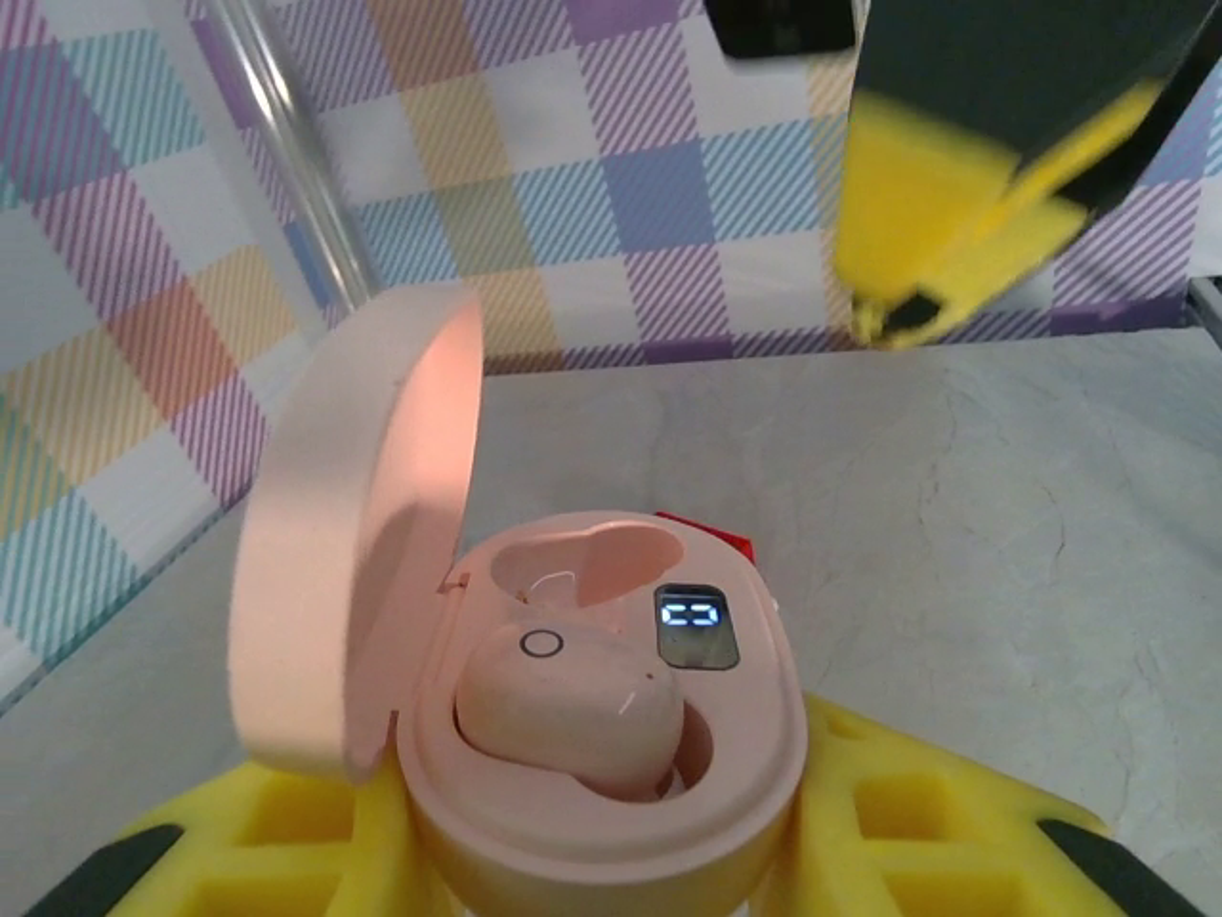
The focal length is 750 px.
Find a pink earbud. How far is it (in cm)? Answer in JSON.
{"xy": [569, 709], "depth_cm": 6.2}
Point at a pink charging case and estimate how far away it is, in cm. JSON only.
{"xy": [760, 736], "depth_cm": 6.5}
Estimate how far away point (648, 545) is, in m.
0.101
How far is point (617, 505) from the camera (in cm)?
49.2
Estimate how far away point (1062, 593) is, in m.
0.346
